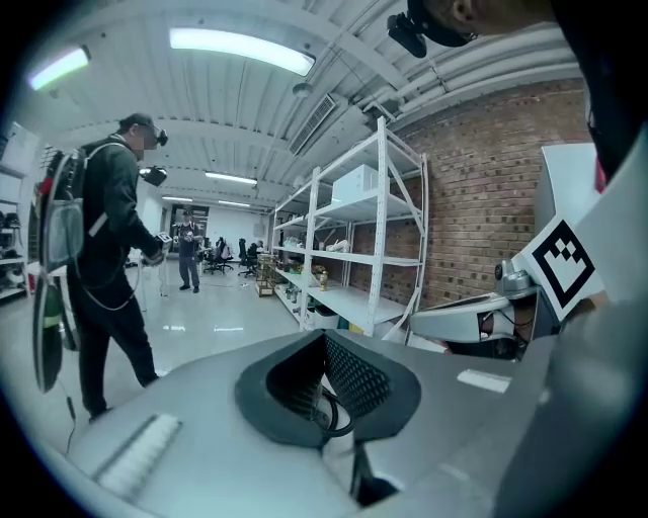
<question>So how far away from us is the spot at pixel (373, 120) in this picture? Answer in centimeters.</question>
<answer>roughly 144.0 cm</answer>
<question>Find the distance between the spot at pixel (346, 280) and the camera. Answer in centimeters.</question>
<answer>roughly 194.7 cm</answer>
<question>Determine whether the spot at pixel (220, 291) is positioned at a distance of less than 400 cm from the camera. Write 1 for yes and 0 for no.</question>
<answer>1</answer>
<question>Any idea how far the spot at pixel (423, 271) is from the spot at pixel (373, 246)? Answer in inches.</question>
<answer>roughly 26.7 in</answer>
